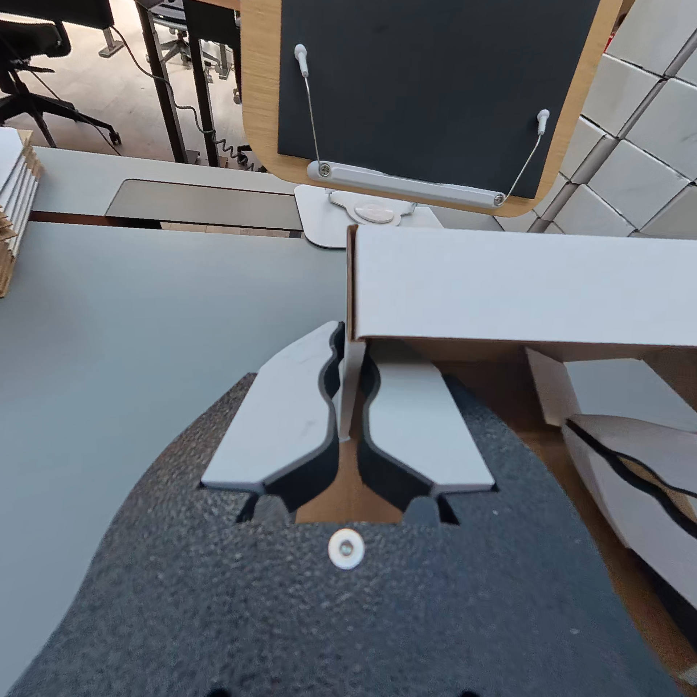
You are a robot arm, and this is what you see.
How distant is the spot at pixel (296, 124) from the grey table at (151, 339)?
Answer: 23.6 cm
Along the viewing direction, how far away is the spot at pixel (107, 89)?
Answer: 230.6 cm
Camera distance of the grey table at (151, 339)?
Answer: 25.5 cm
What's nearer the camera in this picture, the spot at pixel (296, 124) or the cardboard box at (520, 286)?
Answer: the cardboard box at (520, 286)
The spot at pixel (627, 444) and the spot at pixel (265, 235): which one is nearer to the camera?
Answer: the spot at pixel (627, 444)
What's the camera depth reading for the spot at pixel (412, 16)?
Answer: 25.3 cm
